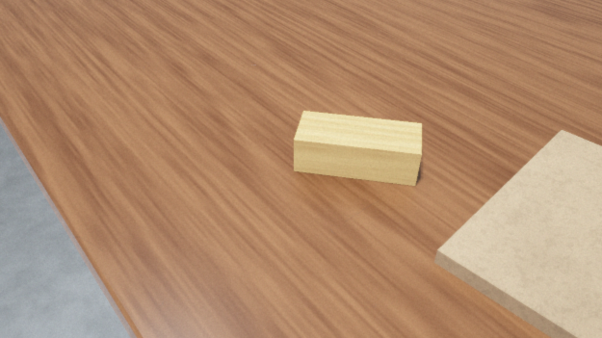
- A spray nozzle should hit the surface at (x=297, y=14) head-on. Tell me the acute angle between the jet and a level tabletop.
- 90°
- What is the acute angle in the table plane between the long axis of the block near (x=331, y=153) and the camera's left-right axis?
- 11°
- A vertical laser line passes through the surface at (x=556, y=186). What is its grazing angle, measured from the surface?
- 90°
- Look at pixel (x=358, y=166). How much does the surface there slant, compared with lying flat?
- 90°
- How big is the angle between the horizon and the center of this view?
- 39°
